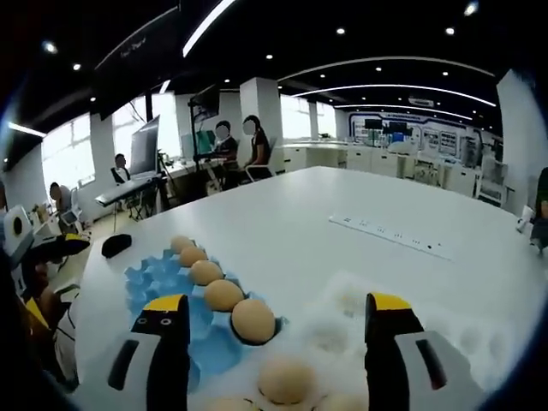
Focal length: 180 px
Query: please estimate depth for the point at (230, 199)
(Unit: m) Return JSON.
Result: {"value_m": 0.601}
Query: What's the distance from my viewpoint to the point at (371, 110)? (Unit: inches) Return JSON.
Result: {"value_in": 206.7}
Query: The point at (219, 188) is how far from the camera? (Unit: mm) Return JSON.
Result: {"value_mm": 2102}
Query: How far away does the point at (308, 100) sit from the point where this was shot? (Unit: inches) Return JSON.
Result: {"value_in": 206.1}
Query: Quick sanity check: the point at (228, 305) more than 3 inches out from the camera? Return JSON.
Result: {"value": true}
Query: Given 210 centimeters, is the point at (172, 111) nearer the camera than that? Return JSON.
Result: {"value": false}
